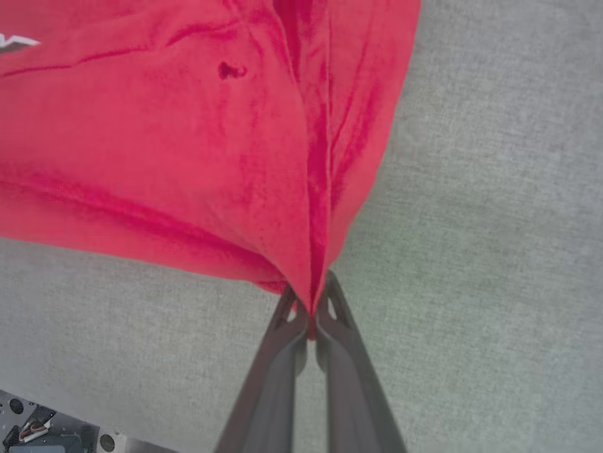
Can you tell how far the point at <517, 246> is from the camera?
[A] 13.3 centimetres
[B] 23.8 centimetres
A
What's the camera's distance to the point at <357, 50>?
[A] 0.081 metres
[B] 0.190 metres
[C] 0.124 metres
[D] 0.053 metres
C
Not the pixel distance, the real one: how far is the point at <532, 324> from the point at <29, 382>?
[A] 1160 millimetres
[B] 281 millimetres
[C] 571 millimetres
B
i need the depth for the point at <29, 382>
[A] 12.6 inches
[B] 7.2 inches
B
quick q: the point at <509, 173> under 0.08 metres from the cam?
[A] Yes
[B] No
B
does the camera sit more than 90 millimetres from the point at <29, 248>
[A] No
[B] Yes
B
